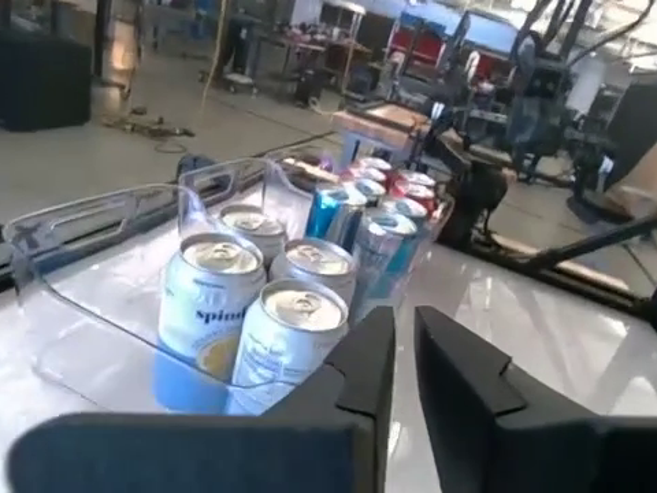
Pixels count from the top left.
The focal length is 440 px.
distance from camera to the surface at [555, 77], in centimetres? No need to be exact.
56 cm, roughly.

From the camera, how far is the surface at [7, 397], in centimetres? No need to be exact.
Depth: 32 cm.

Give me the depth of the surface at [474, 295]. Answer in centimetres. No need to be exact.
67 cm from the camera.

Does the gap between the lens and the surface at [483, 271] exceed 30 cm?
yes

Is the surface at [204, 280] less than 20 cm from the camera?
no

